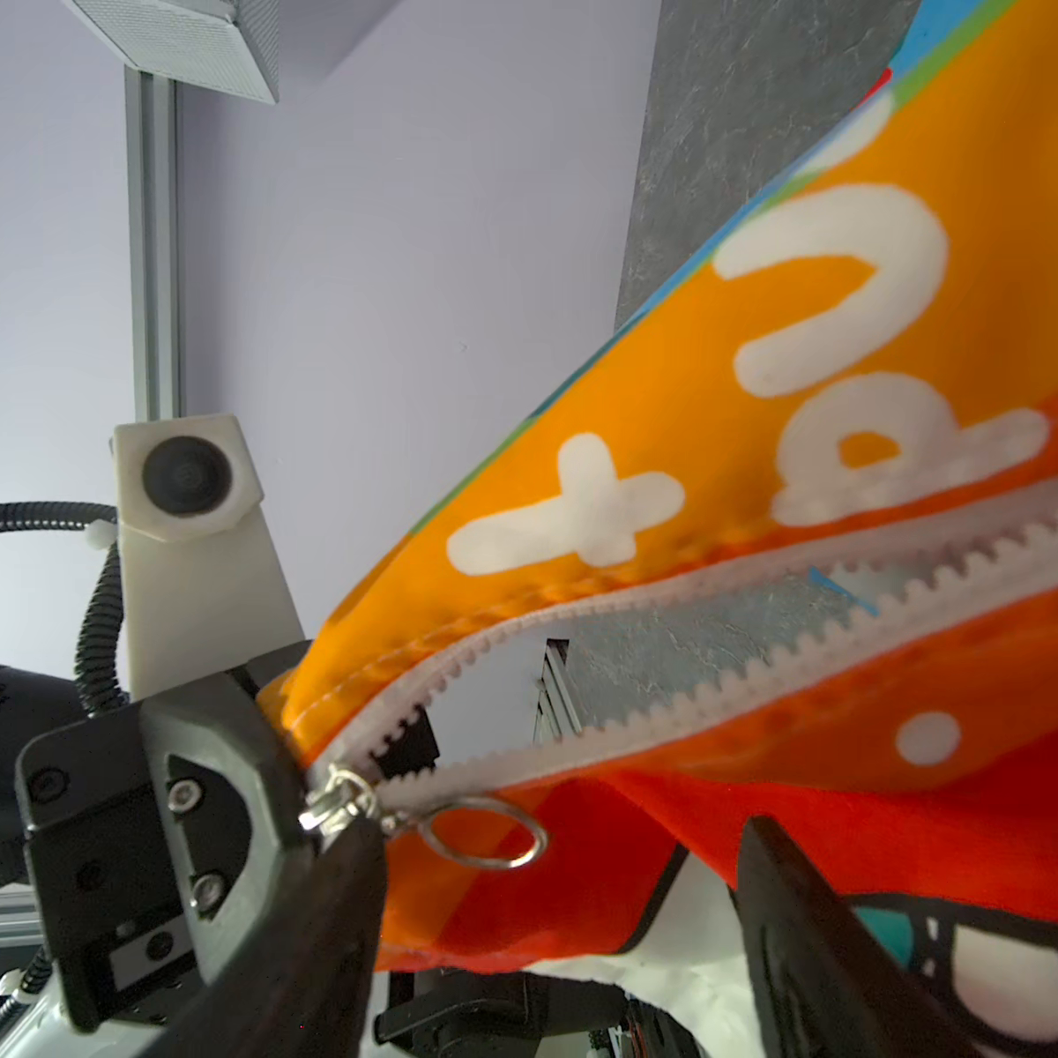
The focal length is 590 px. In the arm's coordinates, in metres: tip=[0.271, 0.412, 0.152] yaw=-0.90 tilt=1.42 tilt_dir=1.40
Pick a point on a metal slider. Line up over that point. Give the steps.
Metal slider: pixel (336, 805)
Spot straight below the gripper: (854, 837)
Gap right in the image ≈ -0.016 m
Gap up in the image ≈ 0.006 m
Image right, in the arm's axes = (cos(yaw), sin(yaw)) = (cos(-0.90), sin(-0.90)) = (0.622, -0.783)
Image up, in the arm's axes = (-sin(yaw), cos(yaw)) = (0.783, 0.622)
Move = gap right · image right + gap up · image up = -0.016 · (0.622, -0.783) + 0.006 · (0.783, 0.622) = (-0.005, 0.016) m
Target = tip + move = (0.271, 0.412) + (-0.005, 0.016) = (0.266, 0.428) m
Length of the move = √((-0.005)² + 0.016²) = 0.017 m
Lined up to begin with (within 0.02 m)? 0.017 < 0.02, so yes
